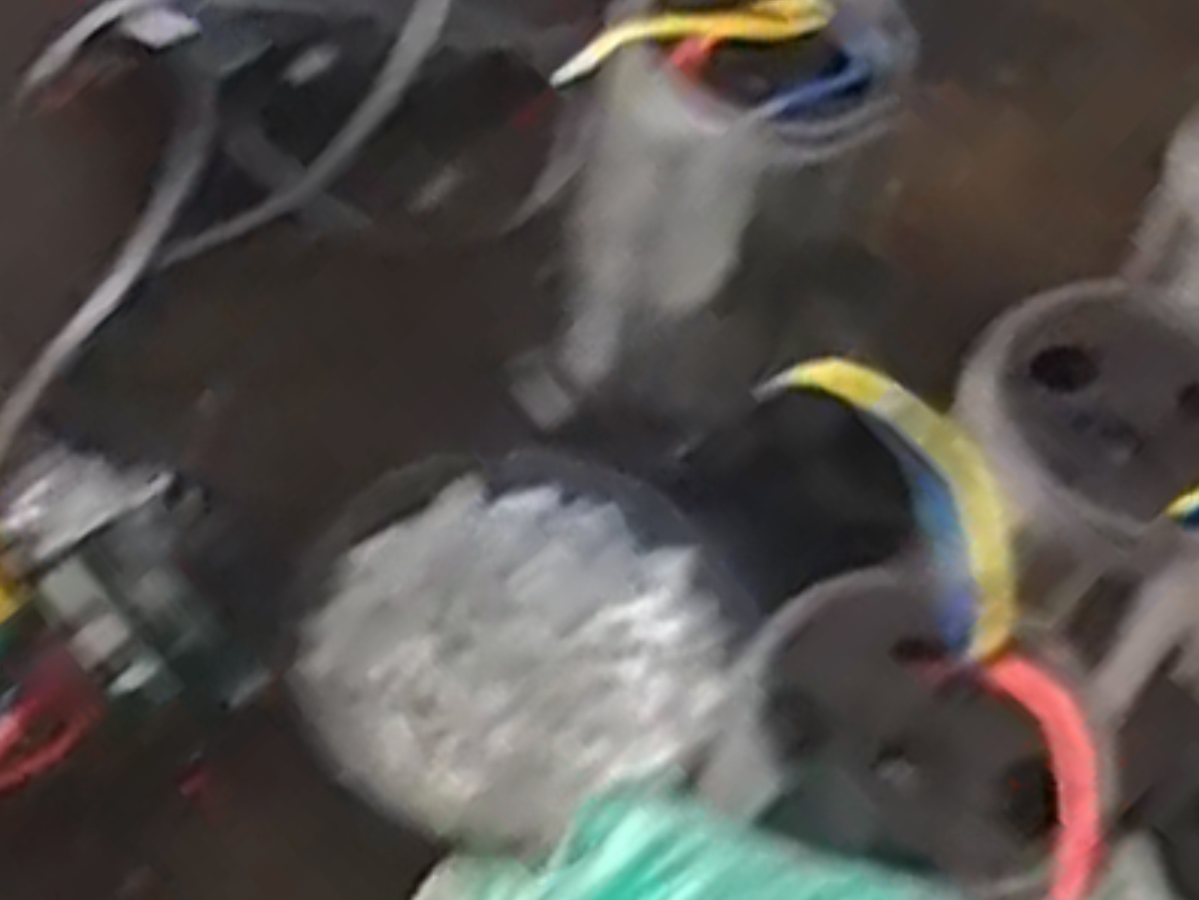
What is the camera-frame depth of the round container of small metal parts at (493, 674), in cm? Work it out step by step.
Edges: (296, 621), (760, 621)
Physical span across the line of sight ≈ 15.6 cm
Span in the image = 760 - 296 = 464 px
Focal length ≈ 2100 px
Distance = focal length * physical span / span in the image = 2100 * 15.6 / 464 = 70.6 cm
